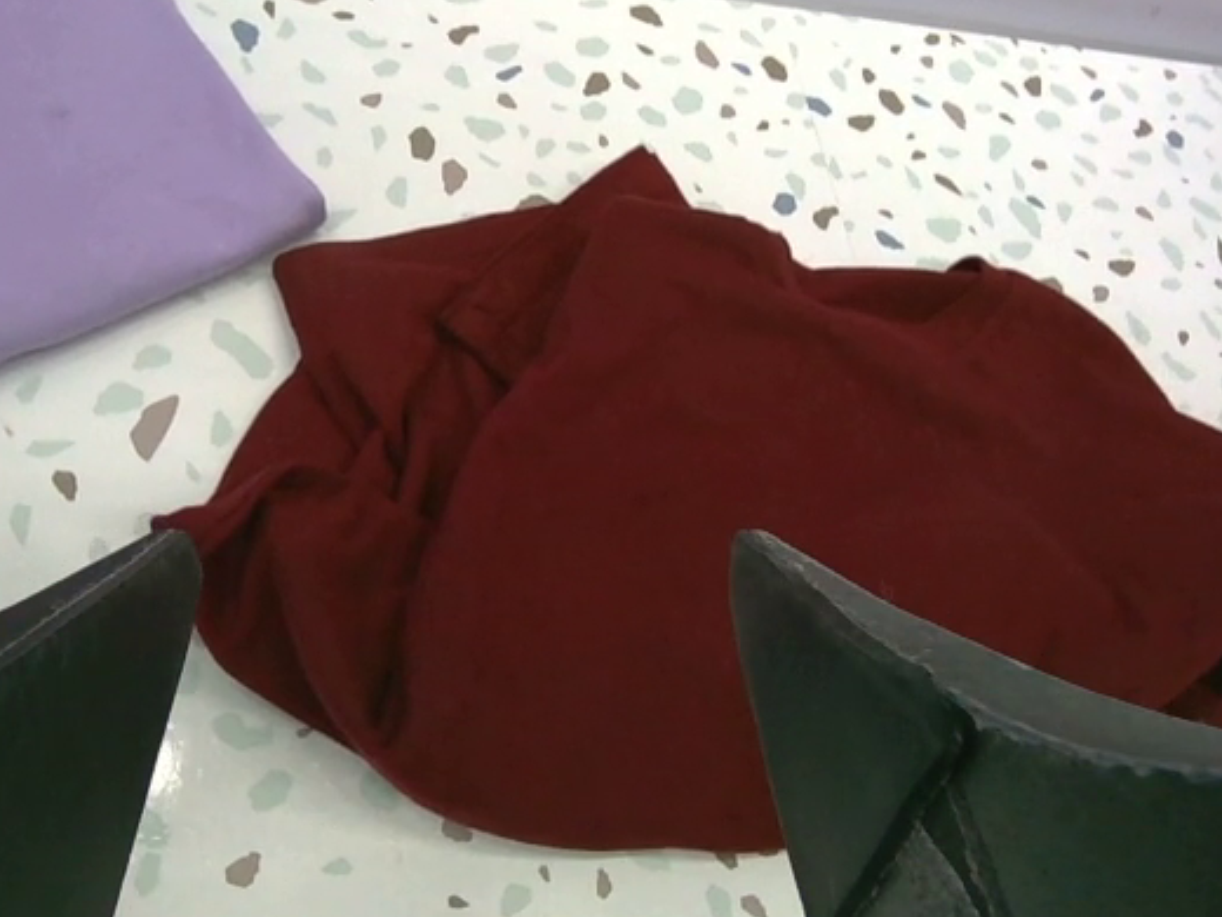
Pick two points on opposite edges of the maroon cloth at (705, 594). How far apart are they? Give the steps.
Actual size ≈ 22.7 cm
Edges: (705, 212), (705, 847)
Size in pixels = 847 − 212 = 635 px
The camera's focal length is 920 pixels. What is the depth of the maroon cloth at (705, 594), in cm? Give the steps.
Depth = focal length × actual size ÷ size in pixels = 920 × 22.7 ÷ 635 = 32.9 cm
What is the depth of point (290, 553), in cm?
29.2
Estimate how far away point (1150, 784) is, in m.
0.053
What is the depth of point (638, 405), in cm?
33.4
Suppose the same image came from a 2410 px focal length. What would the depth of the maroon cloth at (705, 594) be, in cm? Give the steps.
Depth = focal length × actual size ÷ size in pixels = 2410 × 22.7 ÷ 635 = 86.2 cm
